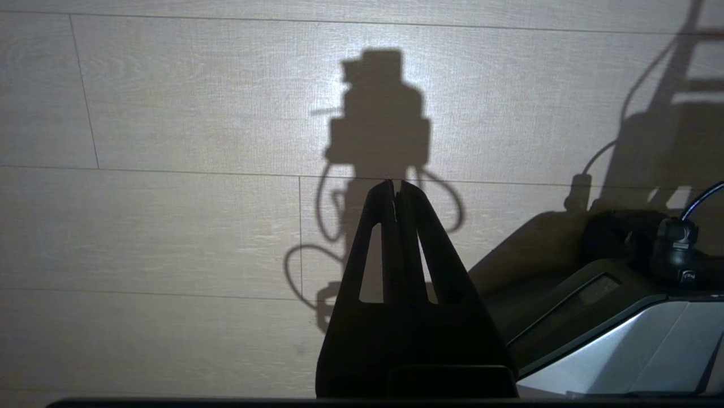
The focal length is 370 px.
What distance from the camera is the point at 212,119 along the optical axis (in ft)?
1.621

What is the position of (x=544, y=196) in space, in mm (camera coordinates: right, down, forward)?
(253, -16, 518)

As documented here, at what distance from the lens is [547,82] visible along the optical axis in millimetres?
474

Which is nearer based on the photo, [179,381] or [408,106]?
[408,106]

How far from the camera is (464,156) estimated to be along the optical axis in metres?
0.504

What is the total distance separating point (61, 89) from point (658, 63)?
776 mm

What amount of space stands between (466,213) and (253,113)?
1.067 feet

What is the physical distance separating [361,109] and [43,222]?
50.5 centimetres

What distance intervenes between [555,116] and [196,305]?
592 mm

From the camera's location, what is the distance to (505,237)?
53.7 cm

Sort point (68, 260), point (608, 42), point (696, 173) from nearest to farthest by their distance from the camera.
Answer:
point (608, 42), point (696, 173), point (68, 260)

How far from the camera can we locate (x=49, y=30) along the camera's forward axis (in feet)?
1.527

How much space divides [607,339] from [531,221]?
0.809 ft

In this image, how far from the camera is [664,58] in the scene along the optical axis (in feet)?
1.521

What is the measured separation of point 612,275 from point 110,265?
66.0 cm

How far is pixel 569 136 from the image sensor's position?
1.619ft

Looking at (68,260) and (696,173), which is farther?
(68,260)

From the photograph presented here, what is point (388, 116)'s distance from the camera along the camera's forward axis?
0.490 meters

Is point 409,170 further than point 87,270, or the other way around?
point 87,270

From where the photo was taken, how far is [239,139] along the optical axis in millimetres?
501

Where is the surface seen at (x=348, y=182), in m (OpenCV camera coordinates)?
(-0.021, -0.034, 0.517)

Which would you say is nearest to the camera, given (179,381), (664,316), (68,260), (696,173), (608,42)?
(664,316)

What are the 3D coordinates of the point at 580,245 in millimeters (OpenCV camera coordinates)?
(314, 55, 535)
